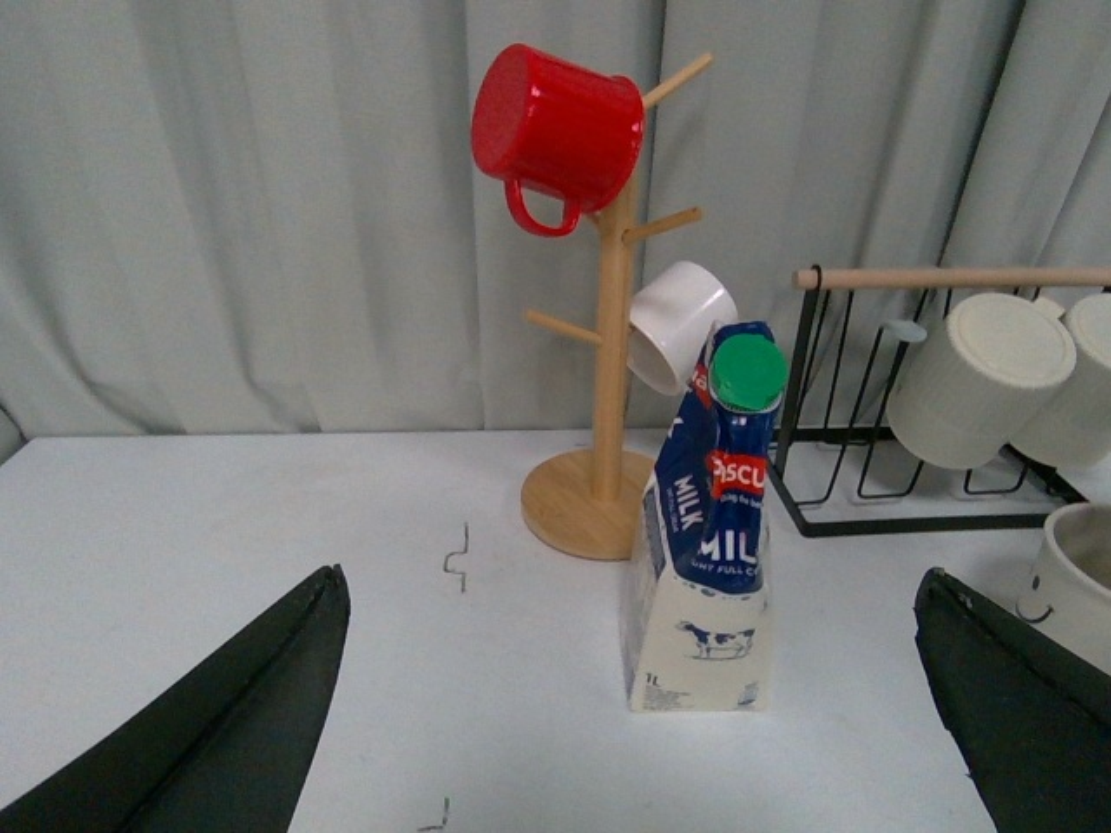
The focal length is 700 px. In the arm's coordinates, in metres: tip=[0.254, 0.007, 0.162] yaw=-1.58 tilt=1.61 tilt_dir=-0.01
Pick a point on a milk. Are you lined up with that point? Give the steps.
Milk: pixel (712, 556)
Spot straight below the gripper: below the image
Offset right in the image ≈ 0.060 m
Offset up in the image ≈ 0.154 m
Image right, in the arm's axes = (cos(yaw), sin(yaw)) = (cos(-1.58), sin(-1.58)) = (-0.009, -1.000)
Image up, in the arm's axes = (-sin(yaw), cos(yaw)) = (1.000, -0.009)
Move = offset right × image right + offset up × image up = 0.060 × (-0.009, -1.000) + 0.154 × (1.000, -0.009) = (0.153, -0.061) m
New position = tip + move = (0.254, 0.007) + (0.153, -0.061) = (0.407, -0.054) m
Length of the move = √(0.153² + (-0.061)²) = 0.165 m
Lined up (within 0.02 m)? 0.165 ≥ 0.02, so no
